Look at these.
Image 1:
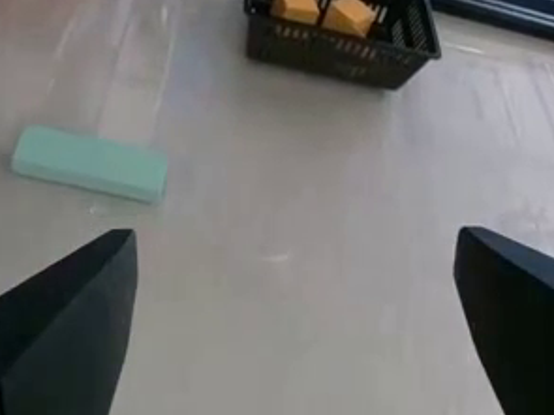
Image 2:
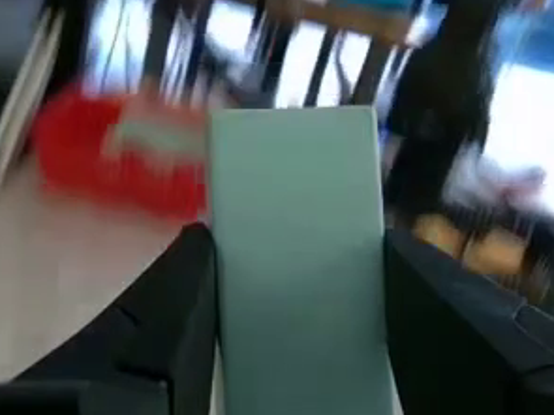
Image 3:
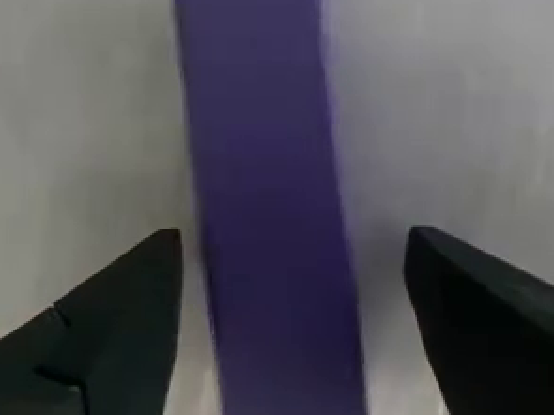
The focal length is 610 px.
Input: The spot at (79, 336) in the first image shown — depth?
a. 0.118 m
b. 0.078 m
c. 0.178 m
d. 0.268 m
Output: b
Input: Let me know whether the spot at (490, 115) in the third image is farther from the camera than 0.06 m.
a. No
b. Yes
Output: b
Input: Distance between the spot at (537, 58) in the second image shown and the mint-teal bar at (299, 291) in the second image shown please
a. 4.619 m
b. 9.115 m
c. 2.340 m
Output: a
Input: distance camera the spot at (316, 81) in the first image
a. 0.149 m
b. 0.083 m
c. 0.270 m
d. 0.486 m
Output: d
